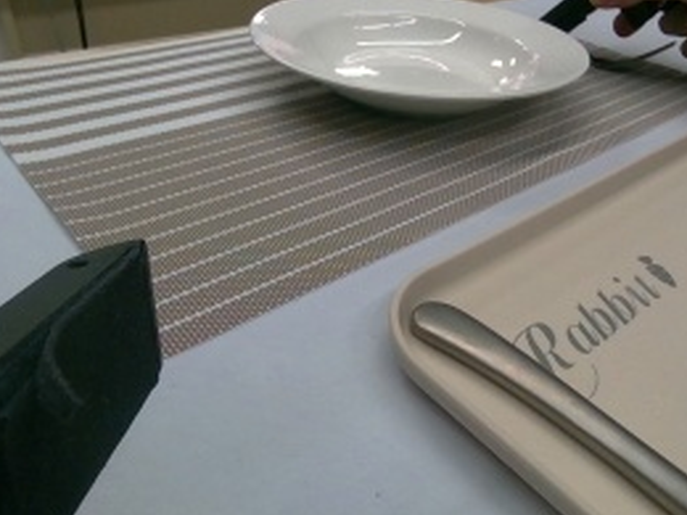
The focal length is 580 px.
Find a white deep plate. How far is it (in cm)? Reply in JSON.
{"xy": [421, 54], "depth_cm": 42.2}
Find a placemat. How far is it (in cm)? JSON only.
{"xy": [180, 146], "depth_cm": 29.5}
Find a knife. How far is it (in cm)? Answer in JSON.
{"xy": [442, 323], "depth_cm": 19.1}
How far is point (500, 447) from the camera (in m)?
0.151
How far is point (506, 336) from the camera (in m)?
0.197
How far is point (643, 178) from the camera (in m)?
0.296
